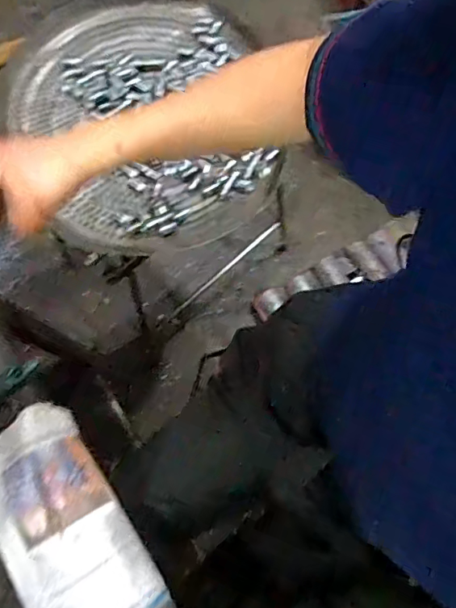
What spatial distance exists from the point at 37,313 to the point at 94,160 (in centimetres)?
103.5

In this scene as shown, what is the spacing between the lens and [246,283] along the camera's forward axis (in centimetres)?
132.1

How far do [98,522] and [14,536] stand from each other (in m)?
0.078

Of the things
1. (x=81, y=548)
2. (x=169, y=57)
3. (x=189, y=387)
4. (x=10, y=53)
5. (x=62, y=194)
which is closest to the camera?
(x=62, y=194)

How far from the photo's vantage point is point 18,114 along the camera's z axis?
66.1 centimetres

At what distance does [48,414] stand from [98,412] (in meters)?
0.449

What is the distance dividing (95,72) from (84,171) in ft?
1.198

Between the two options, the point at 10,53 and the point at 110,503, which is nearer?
the point at 110,503

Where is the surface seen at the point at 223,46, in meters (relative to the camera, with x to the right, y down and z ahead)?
(-0.008, -0.367, 0.701)

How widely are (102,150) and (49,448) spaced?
0.305 m

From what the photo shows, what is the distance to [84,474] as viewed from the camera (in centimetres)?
51.4

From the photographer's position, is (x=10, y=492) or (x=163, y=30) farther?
(x=163, y=30)

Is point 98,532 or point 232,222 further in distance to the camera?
point 232,222

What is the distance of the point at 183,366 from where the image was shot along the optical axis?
4.336ft

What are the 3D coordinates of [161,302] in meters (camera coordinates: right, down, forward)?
(-0.176, -0.005, 1.282)

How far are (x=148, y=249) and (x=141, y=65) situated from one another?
0.279 metres

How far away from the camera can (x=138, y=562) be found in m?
0.504

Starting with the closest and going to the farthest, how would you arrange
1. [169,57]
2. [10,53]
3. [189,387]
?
1. [169,57]
2. [189,387]
3. [10,53]

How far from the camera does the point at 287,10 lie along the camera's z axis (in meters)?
1.799

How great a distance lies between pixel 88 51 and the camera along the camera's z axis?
701mm

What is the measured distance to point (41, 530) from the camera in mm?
474

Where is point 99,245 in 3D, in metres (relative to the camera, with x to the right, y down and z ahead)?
(-0.165, -0.075, 0.632)

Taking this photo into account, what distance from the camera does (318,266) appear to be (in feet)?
2.303
